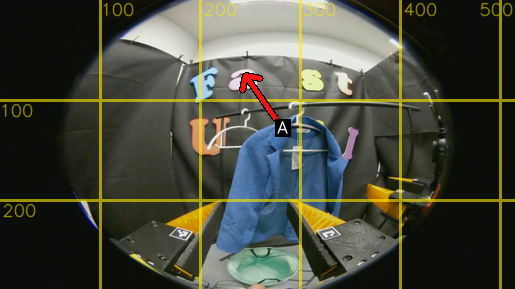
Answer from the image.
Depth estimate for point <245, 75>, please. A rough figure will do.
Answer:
approximately 84 centimeters
